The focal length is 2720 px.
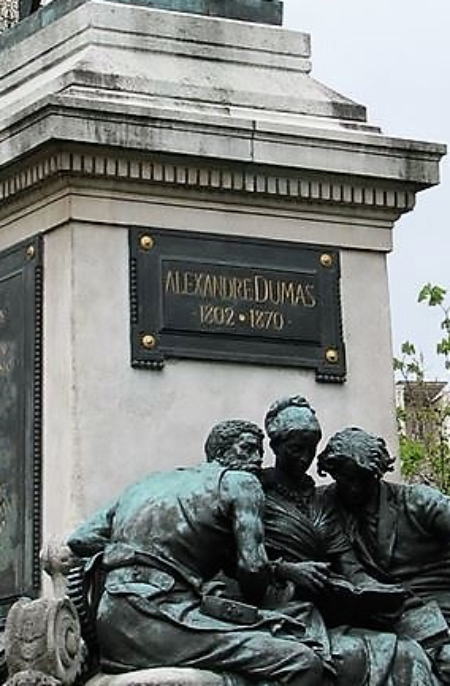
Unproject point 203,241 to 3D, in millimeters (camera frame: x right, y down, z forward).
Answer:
(-96, -456, 12224)

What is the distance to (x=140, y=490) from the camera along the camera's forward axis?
439 inches

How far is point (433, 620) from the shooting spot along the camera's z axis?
11134 millimetres

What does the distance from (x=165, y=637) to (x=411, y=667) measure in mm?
988

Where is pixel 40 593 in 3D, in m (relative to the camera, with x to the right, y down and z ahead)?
(-0.80, 1.08, 11.75)

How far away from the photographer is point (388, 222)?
42.1 ft

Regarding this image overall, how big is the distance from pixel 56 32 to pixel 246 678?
381cm

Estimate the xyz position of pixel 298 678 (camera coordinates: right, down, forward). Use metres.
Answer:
(0.28, 1.28, 10.41)

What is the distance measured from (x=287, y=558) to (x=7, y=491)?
5.01 ft

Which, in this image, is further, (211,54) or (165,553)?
(211,54)

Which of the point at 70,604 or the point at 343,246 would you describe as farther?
the point at 343,246

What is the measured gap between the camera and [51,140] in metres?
11.8

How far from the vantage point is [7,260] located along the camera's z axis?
488 inches

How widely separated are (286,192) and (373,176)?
443 millimetres

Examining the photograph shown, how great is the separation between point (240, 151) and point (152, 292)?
782mm

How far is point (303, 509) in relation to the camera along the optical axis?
37.6 feet

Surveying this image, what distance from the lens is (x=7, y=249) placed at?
12.4 m

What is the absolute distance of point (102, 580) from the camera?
36.2 ft

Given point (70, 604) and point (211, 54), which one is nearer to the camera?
point (70, 604)

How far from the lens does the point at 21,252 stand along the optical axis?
12.3 metres

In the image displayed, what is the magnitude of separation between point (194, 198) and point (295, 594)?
2132 mm
